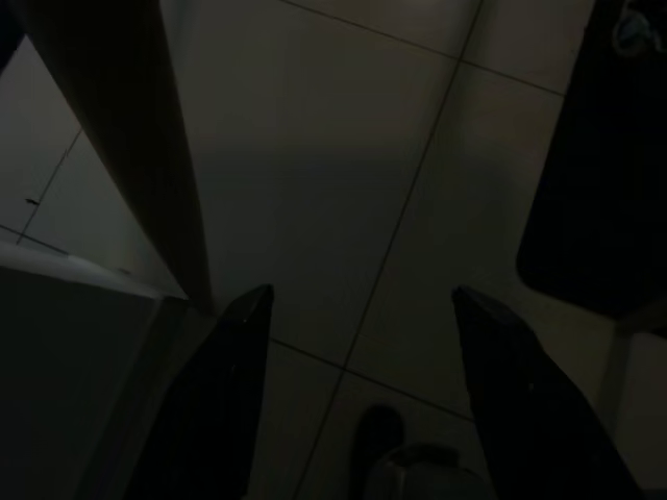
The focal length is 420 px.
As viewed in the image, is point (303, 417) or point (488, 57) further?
point (488, 57)

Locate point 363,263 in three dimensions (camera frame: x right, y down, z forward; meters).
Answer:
(0.048, 0.021, 0.696)

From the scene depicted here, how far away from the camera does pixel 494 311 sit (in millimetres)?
92

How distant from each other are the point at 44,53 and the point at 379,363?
0.588m

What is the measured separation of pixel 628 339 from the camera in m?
0.665

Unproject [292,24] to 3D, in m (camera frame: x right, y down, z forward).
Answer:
(-0.081, -0.439, 0.804)

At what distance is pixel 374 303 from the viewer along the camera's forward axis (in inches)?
26.79

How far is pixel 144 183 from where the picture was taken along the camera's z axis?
0.249m

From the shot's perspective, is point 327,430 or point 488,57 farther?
point 488,57

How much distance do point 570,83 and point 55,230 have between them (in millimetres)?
964

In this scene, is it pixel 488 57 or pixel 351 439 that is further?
pixel 488 57

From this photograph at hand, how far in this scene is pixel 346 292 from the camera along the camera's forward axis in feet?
2.245

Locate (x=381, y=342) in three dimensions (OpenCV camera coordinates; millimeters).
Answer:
(76, 146, 666)

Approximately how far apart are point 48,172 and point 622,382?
102.7 centimetres

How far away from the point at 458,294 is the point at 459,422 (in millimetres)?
605

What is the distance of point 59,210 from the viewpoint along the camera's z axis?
719 millimetres

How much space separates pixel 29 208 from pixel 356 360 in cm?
62.3

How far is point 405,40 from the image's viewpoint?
2.608 feet

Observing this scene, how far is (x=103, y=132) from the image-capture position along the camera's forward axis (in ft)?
0.670

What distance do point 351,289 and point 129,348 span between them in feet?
1.104

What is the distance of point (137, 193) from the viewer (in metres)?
0.258
